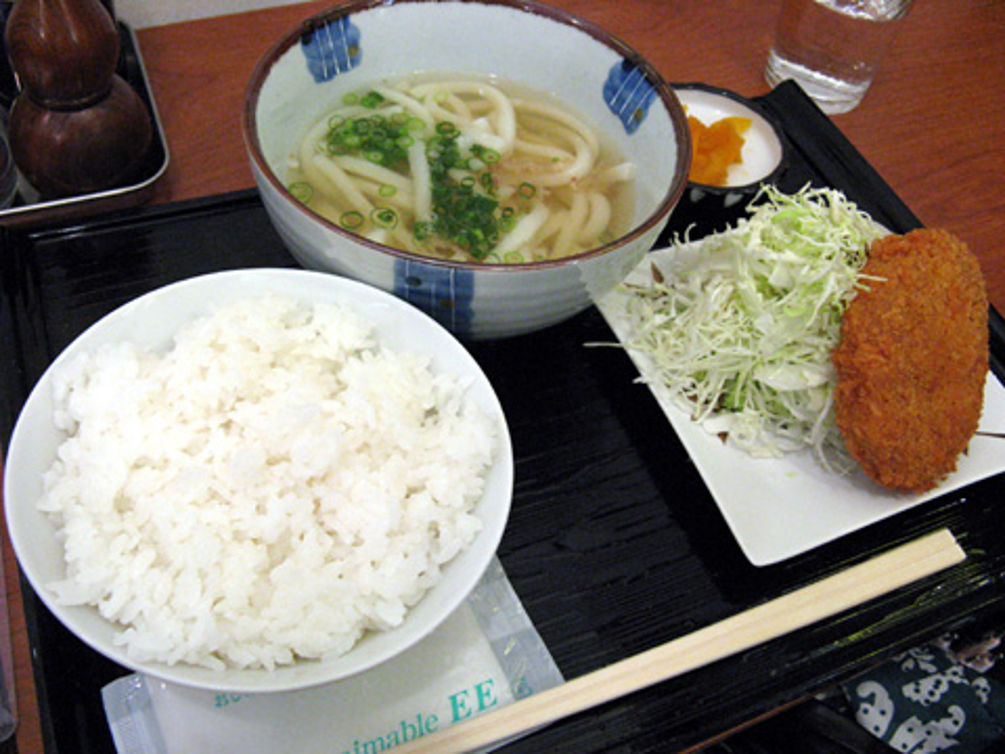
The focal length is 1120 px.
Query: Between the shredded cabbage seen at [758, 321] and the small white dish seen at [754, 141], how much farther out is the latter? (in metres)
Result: My estimate is 0.063 m.
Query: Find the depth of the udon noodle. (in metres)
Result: About 0.402 m.
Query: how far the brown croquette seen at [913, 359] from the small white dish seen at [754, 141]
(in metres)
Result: Just about 0.137 m.
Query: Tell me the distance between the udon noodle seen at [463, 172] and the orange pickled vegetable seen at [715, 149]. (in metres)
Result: Just about 0.110 m.
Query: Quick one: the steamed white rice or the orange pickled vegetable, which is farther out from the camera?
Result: The orange pickled vegetable is the farther one.
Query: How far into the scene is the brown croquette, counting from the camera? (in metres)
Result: Roughly 0.361 m.
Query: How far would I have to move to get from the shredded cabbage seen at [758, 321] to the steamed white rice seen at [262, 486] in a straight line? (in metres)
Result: 0.186 m
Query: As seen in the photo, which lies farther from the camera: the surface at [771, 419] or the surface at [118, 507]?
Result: Probably the surface at [771, 419].
